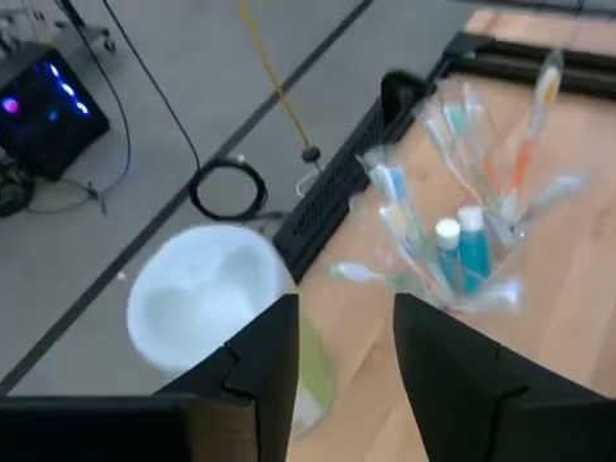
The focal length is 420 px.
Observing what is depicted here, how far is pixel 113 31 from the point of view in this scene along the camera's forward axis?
3.015m

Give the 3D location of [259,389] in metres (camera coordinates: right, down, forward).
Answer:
(-0.007, 0.023, 0.061)

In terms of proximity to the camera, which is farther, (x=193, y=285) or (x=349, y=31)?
(x=349, y=31)

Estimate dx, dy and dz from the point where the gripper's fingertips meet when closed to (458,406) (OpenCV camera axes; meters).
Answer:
(0.016, 0.009, -0.040)

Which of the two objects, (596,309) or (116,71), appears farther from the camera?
(116,71)

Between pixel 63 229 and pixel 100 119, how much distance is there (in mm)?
715

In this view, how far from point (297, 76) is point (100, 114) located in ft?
3.640

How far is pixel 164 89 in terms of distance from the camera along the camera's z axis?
7.982 ft

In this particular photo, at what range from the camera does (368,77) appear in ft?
6.786

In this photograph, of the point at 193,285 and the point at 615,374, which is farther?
the point at 615,374

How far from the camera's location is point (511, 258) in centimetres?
45.5

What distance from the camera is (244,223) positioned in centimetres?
165.9

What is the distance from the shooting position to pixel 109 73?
2.679 m

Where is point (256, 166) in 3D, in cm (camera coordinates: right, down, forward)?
(-23.6, -29.2, 188.3)

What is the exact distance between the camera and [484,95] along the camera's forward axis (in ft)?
2.001

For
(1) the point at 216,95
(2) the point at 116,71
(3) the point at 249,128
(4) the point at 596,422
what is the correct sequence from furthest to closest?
1. (2) the point at 116,71
2. (1) the point at 216,95
3. (3) the point at 249,128
4. (4) the point at 596,422

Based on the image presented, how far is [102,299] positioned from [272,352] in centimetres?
177.1

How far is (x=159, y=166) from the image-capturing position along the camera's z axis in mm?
2032

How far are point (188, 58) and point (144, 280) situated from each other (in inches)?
103.86

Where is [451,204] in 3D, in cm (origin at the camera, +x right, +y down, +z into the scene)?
(17.6, -3.2, 51.3)

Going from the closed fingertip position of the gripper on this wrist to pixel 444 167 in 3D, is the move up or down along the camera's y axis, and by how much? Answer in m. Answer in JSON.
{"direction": "up", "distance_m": 0.104}

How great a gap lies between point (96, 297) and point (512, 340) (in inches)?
64.07

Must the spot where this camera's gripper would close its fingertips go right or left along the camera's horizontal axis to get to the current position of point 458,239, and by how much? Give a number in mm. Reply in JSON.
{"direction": "right", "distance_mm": 130}

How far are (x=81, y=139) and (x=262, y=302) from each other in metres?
2.394

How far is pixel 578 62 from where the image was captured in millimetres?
585

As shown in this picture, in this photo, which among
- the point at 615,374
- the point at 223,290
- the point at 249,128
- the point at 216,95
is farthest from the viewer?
the point at 216,95

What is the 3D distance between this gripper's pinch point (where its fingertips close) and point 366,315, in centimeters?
35.5
